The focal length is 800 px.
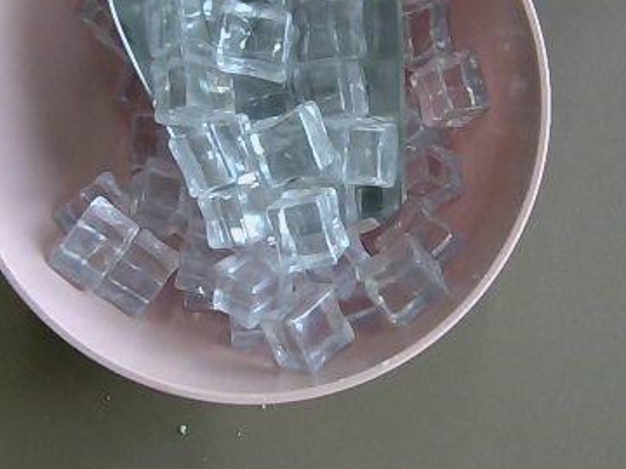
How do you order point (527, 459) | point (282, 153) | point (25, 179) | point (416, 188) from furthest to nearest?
point (527, 459)
point (416, 188)
point (25, 179)
point (282, 153)

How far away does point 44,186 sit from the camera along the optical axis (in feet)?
1.011

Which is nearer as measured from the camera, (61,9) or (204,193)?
(204,193)

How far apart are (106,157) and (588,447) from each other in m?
0.247

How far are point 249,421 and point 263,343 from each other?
0.228 ft

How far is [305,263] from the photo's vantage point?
0.886 ft

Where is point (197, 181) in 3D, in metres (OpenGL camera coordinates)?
(-0.040, 0.019, -0.280)

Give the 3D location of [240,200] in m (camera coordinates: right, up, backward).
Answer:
(-0.025, 0.012, -0.278)

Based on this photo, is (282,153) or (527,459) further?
(527,459)

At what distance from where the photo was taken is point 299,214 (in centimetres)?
27.1

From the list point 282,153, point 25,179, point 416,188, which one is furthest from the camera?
point 416,188

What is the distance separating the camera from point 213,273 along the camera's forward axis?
294 millimetres

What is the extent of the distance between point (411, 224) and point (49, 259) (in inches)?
5.23

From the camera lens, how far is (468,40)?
1.013 feet

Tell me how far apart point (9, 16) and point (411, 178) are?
0.524ft

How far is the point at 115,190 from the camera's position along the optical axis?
0.321 m

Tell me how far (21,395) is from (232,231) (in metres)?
0.150

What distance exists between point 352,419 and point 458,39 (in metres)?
0.171

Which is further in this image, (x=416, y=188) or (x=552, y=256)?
(x=552, y=256)

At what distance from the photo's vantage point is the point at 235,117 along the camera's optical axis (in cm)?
27.7

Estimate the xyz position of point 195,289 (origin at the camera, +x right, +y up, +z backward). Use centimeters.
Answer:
(-4.5, -2.1, -30.9)

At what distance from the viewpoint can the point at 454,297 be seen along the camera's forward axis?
0.896 ft

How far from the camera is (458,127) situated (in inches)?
12.64
